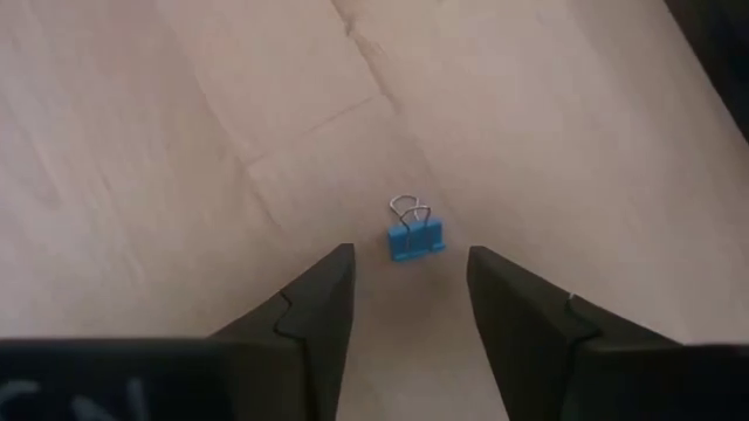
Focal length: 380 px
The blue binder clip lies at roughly 111 millimetres from the camera.
